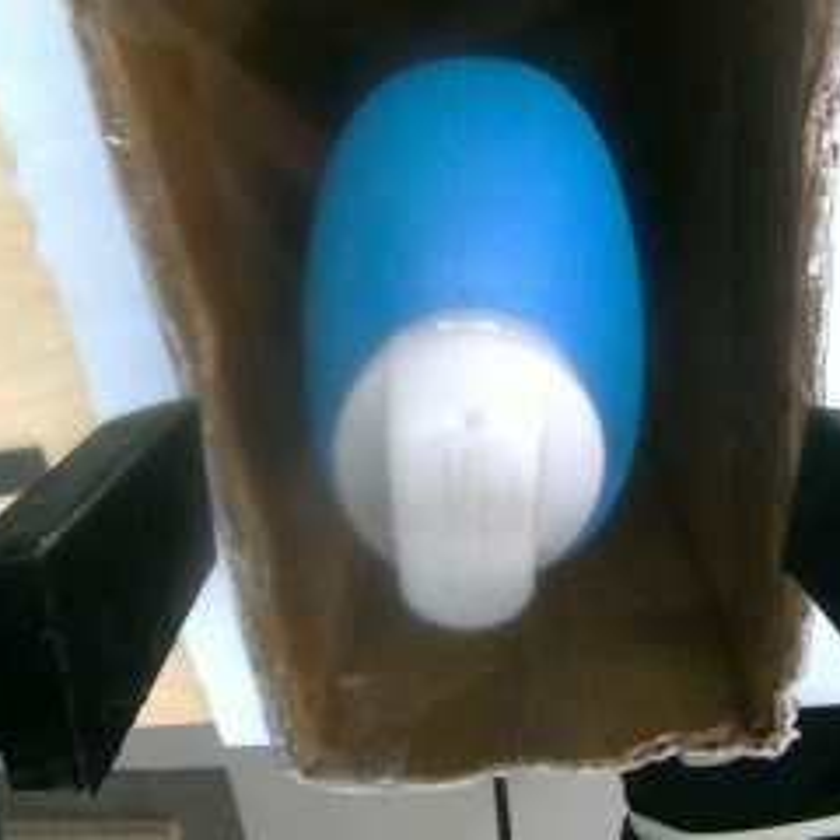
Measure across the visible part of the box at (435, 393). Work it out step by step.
True size ~ 9.2 cm
Edge pixels: (197, 393), (813, 393)
Size in the image = 813 - 197 = 616 px
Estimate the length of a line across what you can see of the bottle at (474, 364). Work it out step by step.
True size ~ 7.1 cm
Edge pixels: (474, 61), (474, 628)
Size in the image = 628 - 61 = 567 px
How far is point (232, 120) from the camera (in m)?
0.148
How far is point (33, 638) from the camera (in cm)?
6.9
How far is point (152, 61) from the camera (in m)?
0.117
